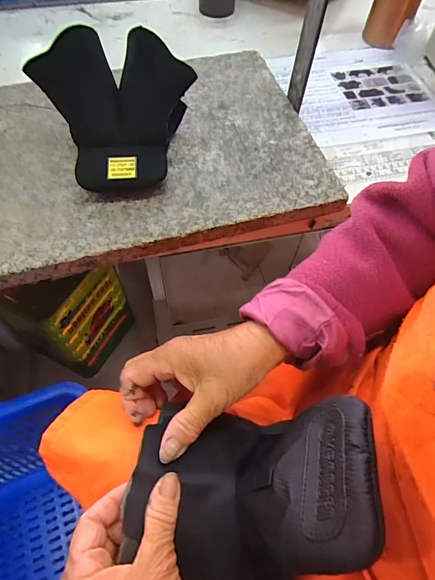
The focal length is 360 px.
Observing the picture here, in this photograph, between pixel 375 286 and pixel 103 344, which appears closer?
pixel 375 286

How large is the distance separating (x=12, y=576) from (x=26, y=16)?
939 mm

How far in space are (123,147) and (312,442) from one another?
342 millimetres

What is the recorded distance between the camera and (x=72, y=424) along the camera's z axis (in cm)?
29.9

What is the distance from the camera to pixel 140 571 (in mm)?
201

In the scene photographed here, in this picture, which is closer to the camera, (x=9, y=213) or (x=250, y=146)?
(x=9, y=213)

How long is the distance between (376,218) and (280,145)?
0.183 meters

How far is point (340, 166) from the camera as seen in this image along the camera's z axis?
457 mm

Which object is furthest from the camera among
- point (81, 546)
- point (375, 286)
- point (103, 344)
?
point (103, 344)

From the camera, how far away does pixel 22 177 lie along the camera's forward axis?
0.397 meters

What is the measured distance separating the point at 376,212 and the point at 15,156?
38.8 centimetres

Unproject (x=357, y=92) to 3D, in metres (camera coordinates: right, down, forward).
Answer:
(0.205, -0.289, 0.537)

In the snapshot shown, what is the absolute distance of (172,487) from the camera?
0.783ft

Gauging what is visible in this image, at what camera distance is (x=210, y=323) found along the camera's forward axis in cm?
104.8

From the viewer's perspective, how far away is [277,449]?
0.256 meters

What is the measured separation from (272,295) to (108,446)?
175mm

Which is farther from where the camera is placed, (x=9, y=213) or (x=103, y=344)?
(x=103, y=344)

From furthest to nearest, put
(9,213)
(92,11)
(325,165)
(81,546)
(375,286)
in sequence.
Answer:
(92,11) → (325,165) → (9,213) → (375,286) → (81,546)

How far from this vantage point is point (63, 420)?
305 millimetres

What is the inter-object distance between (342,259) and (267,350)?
0.315ft

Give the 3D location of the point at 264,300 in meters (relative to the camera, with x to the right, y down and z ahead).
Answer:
(0.037, 0.008, 0.285)

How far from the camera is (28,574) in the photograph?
578 millimetres

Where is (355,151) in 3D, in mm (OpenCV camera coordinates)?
(177, -178, 472)
